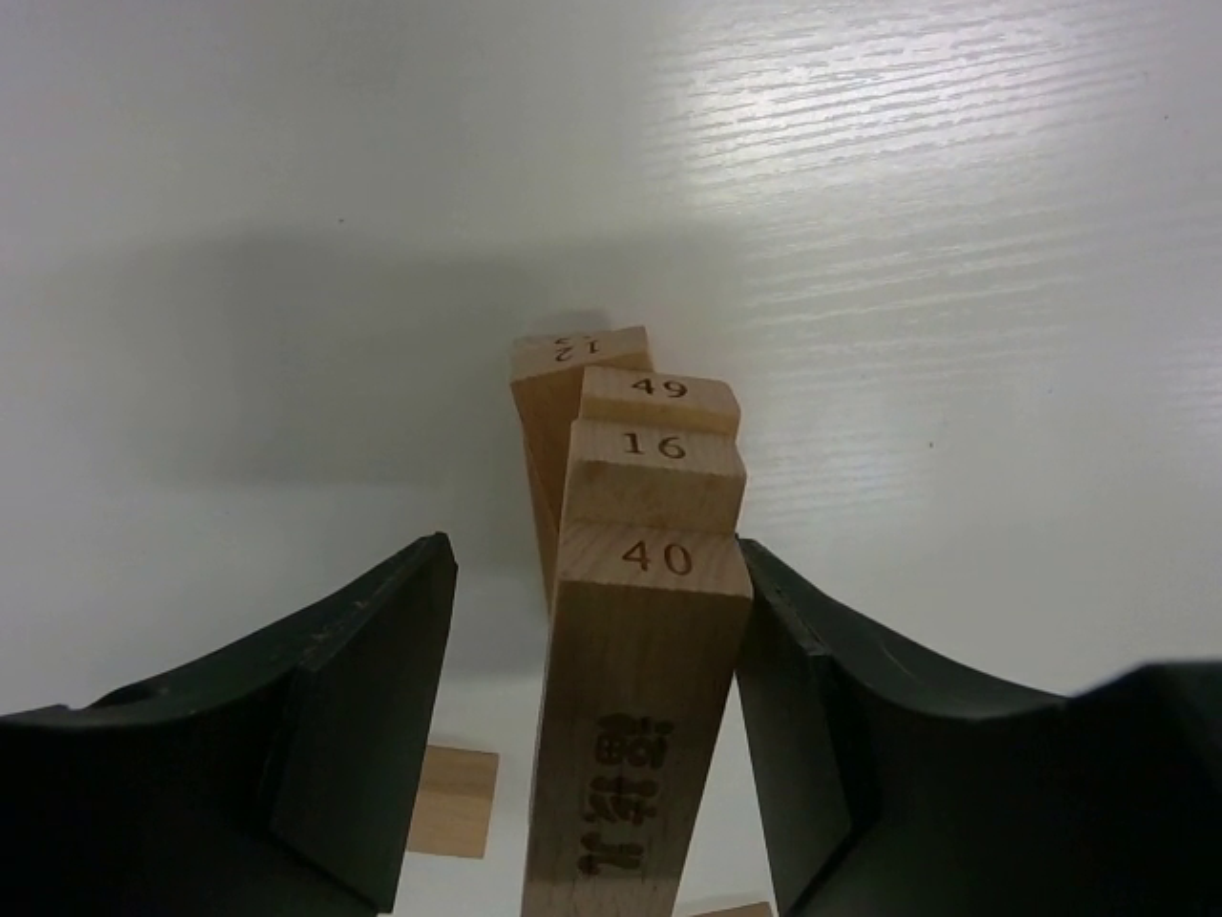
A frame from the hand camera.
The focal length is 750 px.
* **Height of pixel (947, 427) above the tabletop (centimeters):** 0
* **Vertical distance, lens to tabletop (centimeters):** 15
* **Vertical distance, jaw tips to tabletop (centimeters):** 2
